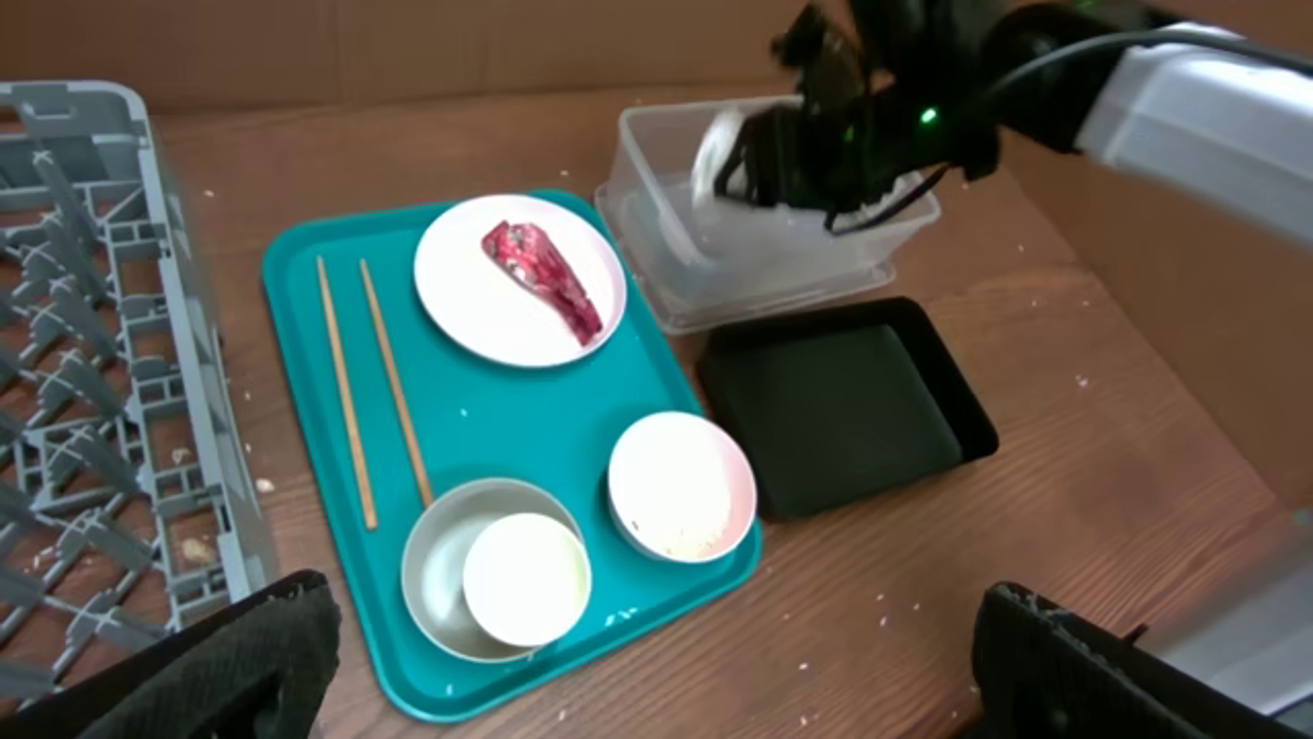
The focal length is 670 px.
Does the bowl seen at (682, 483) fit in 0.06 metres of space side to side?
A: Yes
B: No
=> B: No
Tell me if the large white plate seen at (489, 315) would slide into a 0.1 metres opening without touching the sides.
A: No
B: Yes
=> A: No
